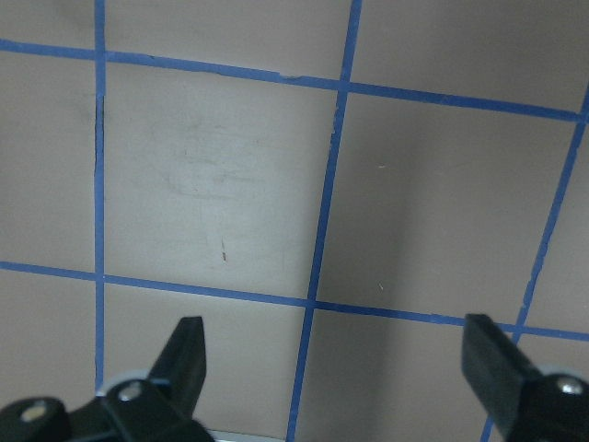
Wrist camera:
What's the range from the camera to point (34, 95)? Round it.
about 17 inches
Point (105, 270) closer than point (563, 91)? (Y/N)
N
Does point (187, 235) fall at a range of less than 10 inches from the camera? (Y/N)
N
